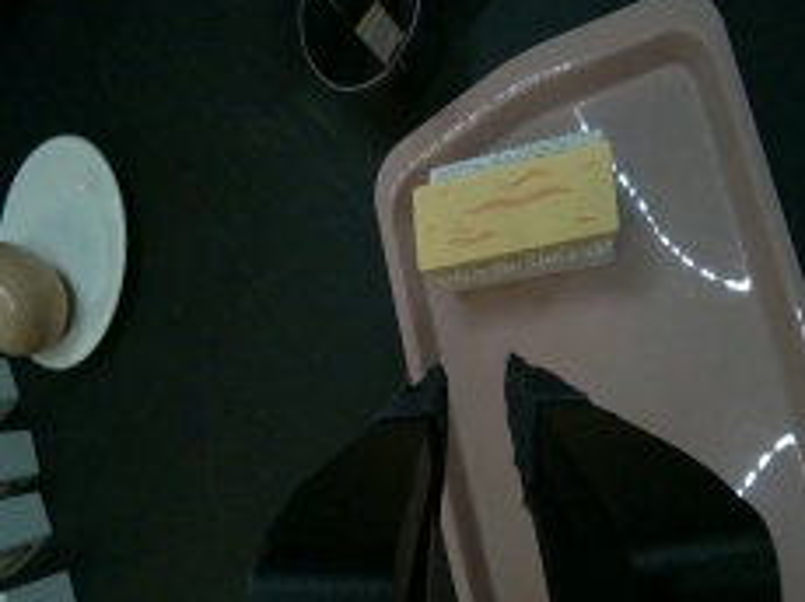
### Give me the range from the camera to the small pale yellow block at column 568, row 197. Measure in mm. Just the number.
190

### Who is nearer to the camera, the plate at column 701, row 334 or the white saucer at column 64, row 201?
plate

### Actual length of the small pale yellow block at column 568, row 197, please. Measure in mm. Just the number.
70

